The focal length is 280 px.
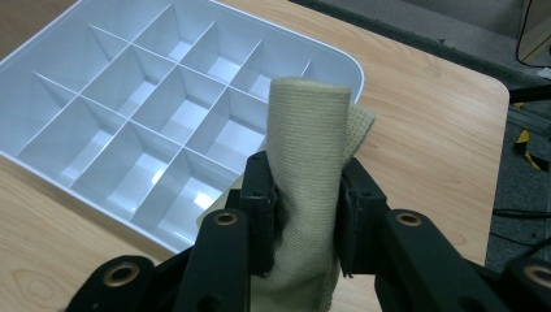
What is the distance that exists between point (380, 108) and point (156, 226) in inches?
11.37

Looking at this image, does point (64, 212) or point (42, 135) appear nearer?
point (42, 135)

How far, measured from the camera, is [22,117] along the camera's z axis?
11.38 inches

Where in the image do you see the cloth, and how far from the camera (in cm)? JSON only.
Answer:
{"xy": [306, 161], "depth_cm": 7.5}

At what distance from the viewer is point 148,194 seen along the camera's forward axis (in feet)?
0.763

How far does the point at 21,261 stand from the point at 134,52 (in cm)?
23.4

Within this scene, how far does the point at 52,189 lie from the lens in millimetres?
290

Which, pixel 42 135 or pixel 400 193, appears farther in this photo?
pixel 400 193

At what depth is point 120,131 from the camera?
260mm

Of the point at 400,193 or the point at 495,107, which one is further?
the point at 495,107

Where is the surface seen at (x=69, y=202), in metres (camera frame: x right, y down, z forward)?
(-0.209, 0.047, 0.285)

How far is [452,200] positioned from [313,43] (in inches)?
8.84

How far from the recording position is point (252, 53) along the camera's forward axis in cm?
30.9

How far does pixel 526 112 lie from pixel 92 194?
1.509 meters

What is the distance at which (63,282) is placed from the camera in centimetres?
25.3

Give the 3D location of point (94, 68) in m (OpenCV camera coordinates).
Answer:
(-0.221, -0.107, 0.342)

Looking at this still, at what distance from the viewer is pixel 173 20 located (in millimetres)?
351

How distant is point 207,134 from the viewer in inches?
11.51
